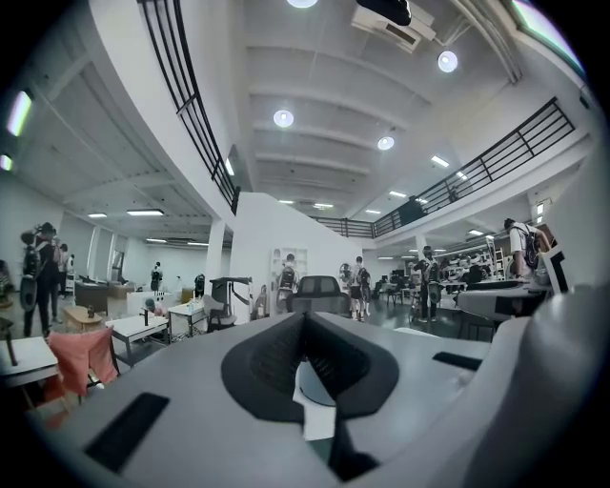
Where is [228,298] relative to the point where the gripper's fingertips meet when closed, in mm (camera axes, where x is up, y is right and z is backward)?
(-991, -1332, -2208)

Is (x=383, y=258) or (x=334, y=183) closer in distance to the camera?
(x=383, y=258)

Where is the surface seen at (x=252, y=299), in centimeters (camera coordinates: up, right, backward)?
(-144.9, -122.9, -327.9)

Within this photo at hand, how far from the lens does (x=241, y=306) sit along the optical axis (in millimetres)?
2387

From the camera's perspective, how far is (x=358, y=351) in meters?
0.06

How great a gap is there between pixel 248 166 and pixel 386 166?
246.73 inches

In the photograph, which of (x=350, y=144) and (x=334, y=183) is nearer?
(x=350, y=144)

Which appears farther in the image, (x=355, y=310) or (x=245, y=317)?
(x=355, y=310)

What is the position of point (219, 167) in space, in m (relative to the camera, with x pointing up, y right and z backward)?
(1.775, -2.007, -3.015)

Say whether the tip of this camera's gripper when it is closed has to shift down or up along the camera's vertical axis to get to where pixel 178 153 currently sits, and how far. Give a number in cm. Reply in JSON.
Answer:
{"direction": "up", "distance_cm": 116.3}

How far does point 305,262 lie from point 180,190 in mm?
3455

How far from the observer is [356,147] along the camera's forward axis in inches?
216.00

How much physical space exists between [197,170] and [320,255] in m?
3.58

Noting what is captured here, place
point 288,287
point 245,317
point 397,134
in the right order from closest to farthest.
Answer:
1. point 245,317
2. point 288,287
3. point 397,134

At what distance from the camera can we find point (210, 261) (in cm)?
284.2

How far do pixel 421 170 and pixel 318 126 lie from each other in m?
4.82

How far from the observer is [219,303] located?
216.8 cm

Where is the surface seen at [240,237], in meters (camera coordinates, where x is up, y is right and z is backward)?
(0.075, -1.790, -3.999)

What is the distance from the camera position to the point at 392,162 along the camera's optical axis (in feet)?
18.61

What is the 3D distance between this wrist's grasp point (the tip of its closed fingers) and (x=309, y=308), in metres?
1.11

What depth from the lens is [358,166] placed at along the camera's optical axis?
6483 millimetres

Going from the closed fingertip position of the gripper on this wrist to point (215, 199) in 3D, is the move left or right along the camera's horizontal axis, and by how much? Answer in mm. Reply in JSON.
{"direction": "left", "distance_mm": 1829}

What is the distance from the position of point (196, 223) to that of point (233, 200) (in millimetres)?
1332

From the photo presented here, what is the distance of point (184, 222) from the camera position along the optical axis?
3.53 meters

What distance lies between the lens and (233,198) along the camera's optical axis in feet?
14.14

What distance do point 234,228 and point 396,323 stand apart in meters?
5.00

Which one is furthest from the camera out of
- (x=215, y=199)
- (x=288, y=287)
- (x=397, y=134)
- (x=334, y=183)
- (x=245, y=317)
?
(x=334, y=183)
